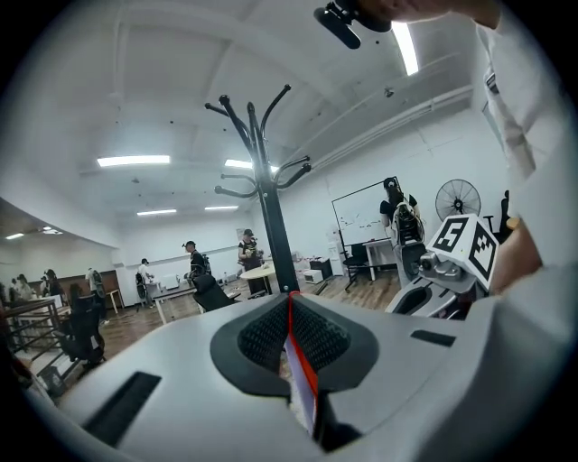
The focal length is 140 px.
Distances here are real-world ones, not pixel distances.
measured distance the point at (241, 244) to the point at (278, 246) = 289 cm.
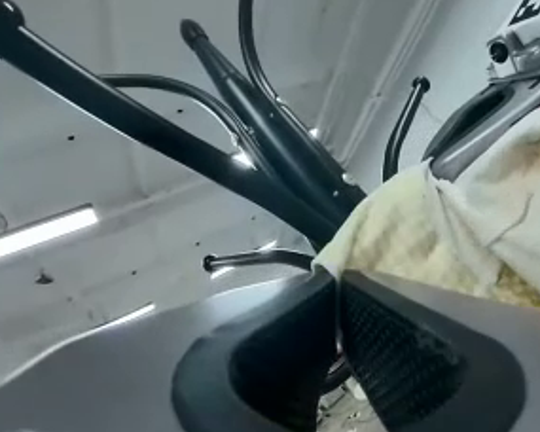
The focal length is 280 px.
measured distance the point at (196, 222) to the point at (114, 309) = 220 cm.
